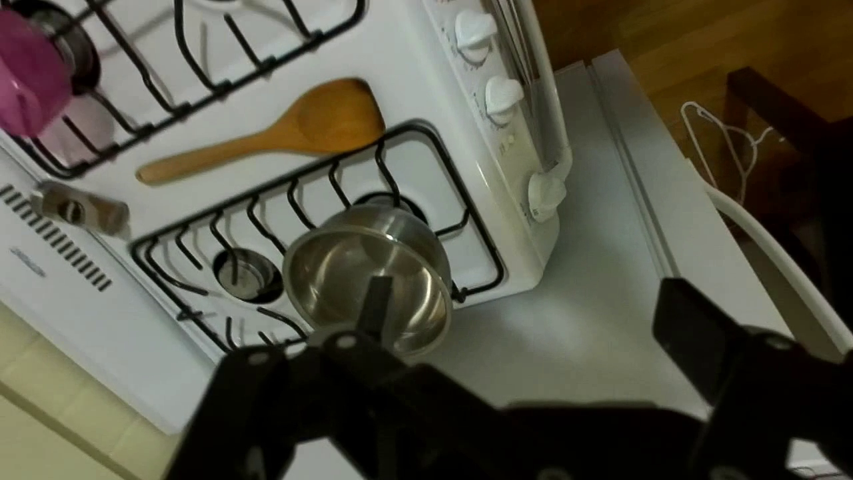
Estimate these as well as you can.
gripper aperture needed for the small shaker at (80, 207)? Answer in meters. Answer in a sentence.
From the image, the width of the small shaker at (80, 207) is estimated at 0.043 meters.

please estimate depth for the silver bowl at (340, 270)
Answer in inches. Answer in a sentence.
The z-distance from the camera to the silver bowl at (340, 270) is 21.4 inches.

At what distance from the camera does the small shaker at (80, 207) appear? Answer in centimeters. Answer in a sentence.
In camera coordinates, the small shaker at (80, 207) has a depth of 58.2 centimeters.

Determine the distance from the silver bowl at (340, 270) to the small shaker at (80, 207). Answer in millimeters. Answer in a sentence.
As the crow flies, the silver bowl at (340, 270) to the small shaker at (80, 207) is 326 millimeters.

